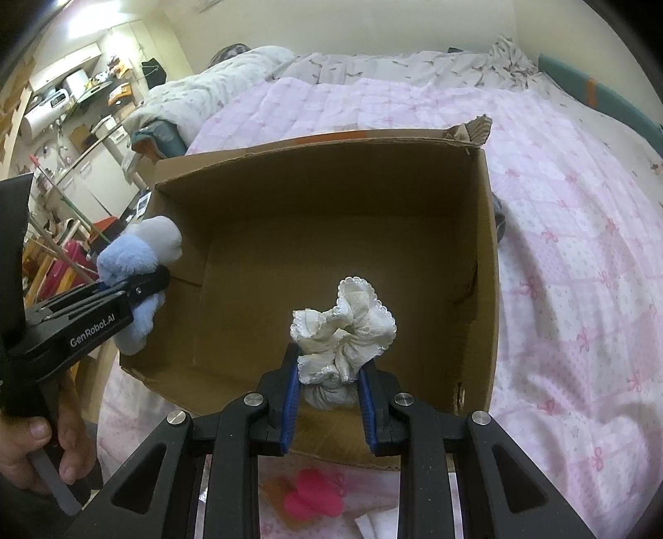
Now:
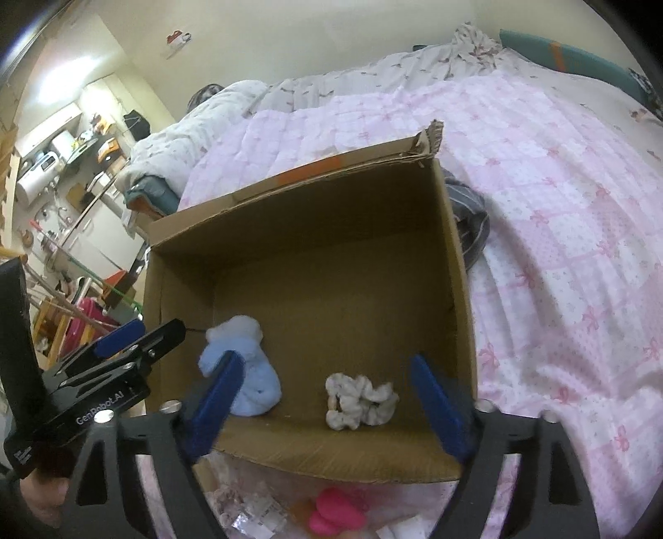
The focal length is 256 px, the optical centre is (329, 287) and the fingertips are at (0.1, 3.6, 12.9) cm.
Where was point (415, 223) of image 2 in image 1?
[437, 210]
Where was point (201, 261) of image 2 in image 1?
[203, 210]
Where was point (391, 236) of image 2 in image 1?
[409, 218]
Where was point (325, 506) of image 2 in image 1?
[305, 487]
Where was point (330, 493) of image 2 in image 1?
[311, 474]
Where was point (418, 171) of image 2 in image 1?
[461, 157]
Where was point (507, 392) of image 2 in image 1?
[498, 394]
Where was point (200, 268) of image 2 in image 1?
[200, 217]
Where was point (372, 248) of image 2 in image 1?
[387, 227]
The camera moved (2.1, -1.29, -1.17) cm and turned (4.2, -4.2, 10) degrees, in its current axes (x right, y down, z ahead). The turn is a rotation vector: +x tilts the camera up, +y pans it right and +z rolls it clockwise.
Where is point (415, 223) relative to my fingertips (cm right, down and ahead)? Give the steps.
Same point in image 1: (437, 210)
Lens distortion: too large to triangulate
Estimated depth ≈ 21.0 cm
Right of the camera ≈ 7.5 cm
Down from the camera ≈ -5.6 cm
Offset = (right, down, depth) - fingertips = (7.5, -5.6, 21.0) - (0.1, 3.6, 12.9) = (7.4, -9.2, 8.1) cm
Between the fingers? no
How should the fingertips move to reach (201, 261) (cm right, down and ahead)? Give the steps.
Same point in image 1: (203, 210)
Lens distortion: too large to triangulate
Estimated depth ≈ 27.6 cm
Right of the camera ≈ -15.2 cm
Down from the camera ≈ -3.0 cm
Offset = (right, down, depth) - fingertips = (-15.2, -3.0, 27.6) - (0.1, 3.6, 12.9) = (-15.3, -6.6, 14.7) cm
Between the fingers? no
